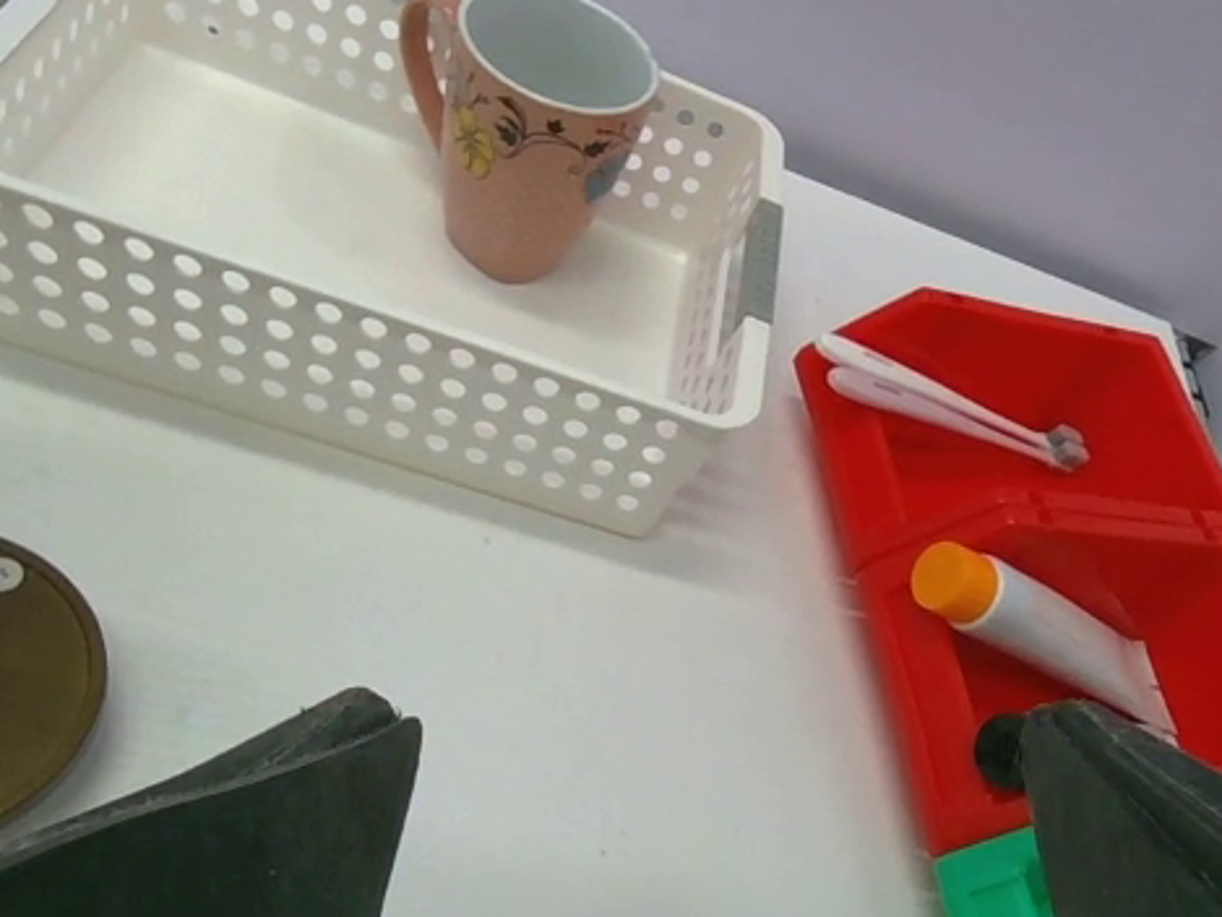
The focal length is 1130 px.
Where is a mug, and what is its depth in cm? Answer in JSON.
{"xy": [535, 115], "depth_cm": 42.1}
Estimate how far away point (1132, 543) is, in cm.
45.5
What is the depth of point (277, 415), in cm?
40.8
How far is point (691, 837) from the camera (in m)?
0.391
